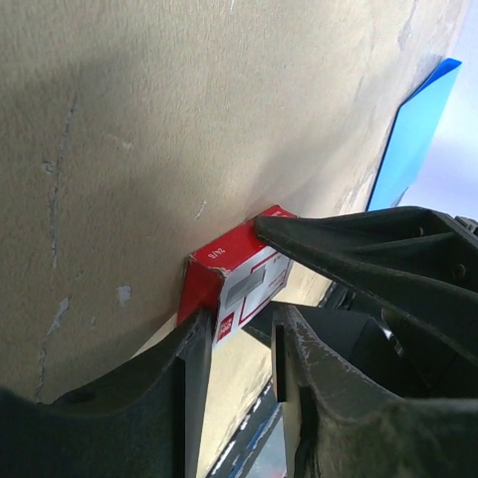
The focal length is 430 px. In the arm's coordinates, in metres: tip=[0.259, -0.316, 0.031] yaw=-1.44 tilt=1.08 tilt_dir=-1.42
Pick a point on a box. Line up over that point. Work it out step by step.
Box: pixel (236, 274)
Spot straight below the gripper: (226, 305)
Error right in the image ≈ 0.007 m
Error up in the image ≈ 0.009 m
Image right, in the arm's axes = (cos(yaw), sin(yaw)) = (cos(-1.44), sin(-1.44)) = (0.130, -0.991)
Image up, in the arm's axes = (-sin(yaw), cos(yaw)) = (0.991, 0.130)
Move = error right × image right + error up × image up = 0.007 × (0.130, -0.991) + 0.009 × (0.991, 0.130) = (0.010, -0.006) m
Target = tip + move = (0.259, -0.316) + (0.010, -0.006) = (0.269, -0.322) m
Distance to move = √(0.010² + (-0.006)²) = 0.012 m
Already lined up (within 0.02 m)? 0.012 < 0.02, so yes
